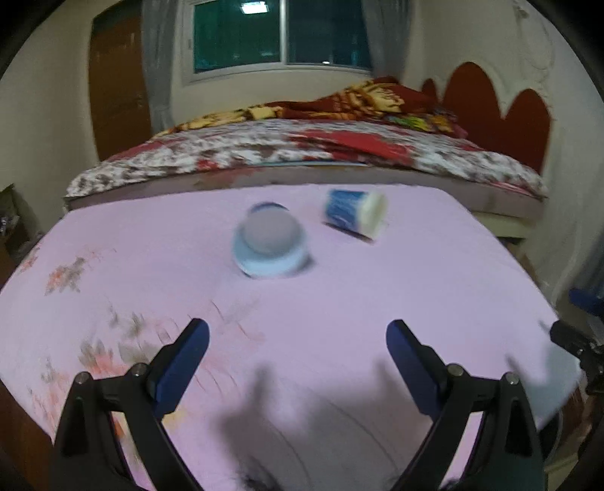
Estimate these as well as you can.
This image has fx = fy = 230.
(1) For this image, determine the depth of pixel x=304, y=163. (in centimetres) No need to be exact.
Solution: 52 cm.
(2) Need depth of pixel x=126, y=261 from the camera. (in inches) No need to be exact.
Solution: 11 in.
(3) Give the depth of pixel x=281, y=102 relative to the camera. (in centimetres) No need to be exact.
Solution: 133 cm.
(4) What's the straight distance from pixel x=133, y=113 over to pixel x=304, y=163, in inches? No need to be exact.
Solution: 83 in.
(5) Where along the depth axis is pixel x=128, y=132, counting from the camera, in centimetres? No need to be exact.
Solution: 153 cm.
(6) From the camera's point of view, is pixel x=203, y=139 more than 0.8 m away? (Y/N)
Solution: N.
